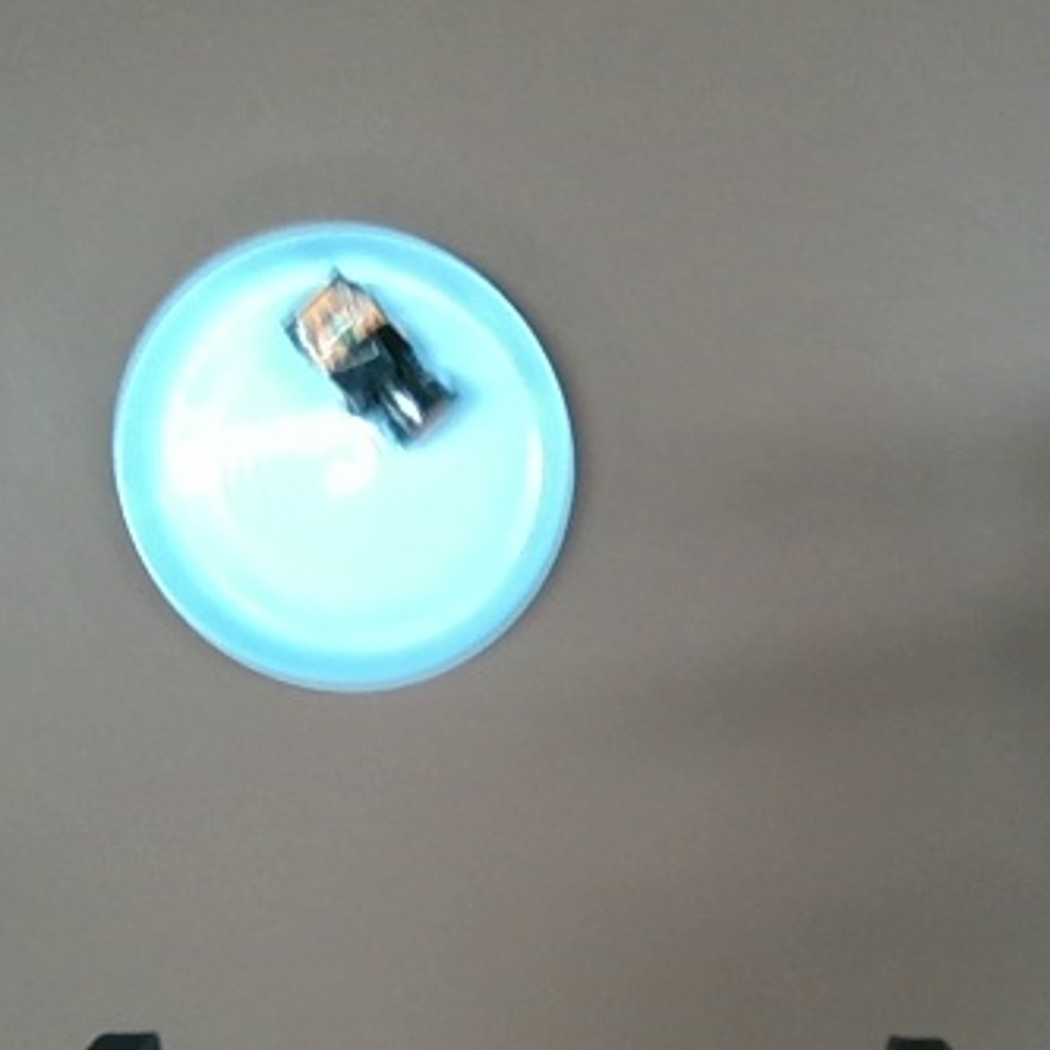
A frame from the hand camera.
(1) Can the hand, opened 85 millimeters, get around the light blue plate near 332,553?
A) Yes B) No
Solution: B
